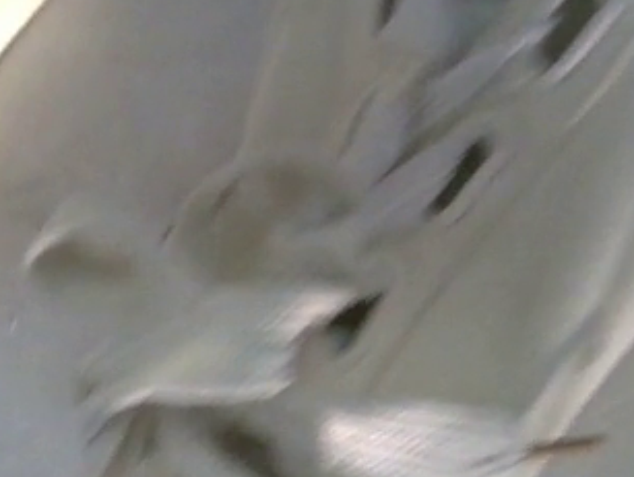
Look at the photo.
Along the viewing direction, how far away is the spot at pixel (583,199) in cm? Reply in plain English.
It's roughly 15.9 cm from the lens.
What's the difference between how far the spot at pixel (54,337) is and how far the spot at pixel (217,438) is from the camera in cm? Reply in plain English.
Approximately 11.7 cm.
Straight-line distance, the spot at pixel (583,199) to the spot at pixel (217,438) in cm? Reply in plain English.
approx 8.0 cm
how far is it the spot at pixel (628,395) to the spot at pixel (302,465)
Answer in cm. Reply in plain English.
Close to 9.5 cm.
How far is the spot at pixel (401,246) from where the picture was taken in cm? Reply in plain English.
Maybe 15.4 cm.
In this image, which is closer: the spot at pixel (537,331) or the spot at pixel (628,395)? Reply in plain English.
The spot at pixel (537,331) is nearer the lens.
